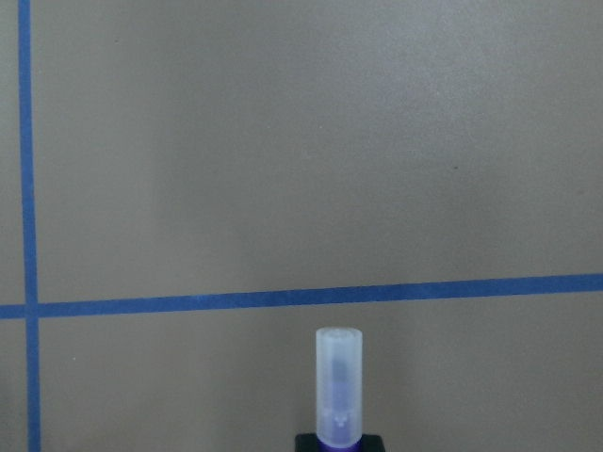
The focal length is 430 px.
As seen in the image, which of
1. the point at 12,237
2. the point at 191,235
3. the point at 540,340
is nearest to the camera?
the point at 540,340

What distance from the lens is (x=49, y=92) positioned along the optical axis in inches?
12.36

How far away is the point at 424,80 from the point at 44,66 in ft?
0.882

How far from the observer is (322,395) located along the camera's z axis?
0.614 ft

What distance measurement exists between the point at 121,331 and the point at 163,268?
0.052 m

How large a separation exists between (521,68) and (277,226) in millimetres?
178

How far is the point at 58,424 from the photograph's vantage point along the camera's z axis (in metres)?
0.298

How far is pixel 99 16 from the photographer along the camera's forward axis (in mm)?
311

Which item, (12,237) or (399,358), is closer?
(399,358)

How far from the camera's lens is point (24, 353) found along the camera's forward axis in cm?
30.6

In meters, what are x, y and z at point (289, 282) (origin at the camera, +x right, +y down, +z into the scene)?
(-0.008, 0.037, 0.278)

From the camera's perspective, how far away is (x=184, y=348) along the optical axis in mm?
286

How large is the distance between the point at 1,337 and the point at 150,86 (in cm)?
20.8

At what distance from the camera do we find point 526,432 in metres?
0.250

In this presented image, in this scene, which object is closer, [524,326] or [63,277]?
[524,326]

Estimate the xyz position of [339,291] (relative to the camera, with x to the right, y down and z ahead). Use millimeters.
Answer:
(24, 42, 272)

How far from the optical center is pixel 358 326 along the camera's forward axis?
0.269m

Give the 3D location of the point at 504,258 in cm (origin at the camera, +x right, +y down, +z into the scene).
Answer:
(12.0, 2.0, 25.8)

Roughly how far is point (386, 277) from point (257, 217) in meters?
0.091

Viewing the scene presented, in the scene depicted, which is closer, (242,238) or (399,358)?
(399,358)

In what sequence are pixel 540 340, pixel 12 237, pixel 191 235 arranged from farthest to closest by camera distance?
pixel 12 237, pixel 191 235, pixel 540 340

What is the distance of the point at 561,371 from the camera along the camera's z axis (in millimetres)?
249

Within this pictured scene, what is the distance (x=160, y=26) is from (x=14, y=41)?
117 mm
